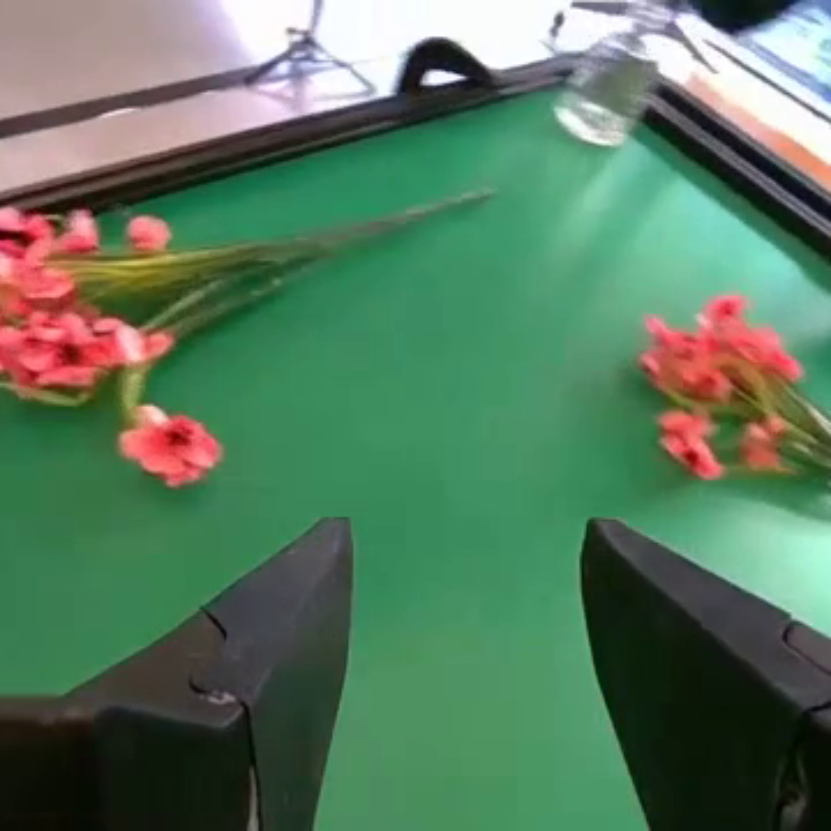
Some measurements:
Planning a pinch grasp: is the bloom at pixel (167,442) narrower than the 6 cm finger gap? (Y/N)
Y

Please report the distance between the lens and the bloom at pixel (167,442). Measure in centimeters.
Looking through the camera, the bloom at pixel (167,442) is about 33.0 cm away.

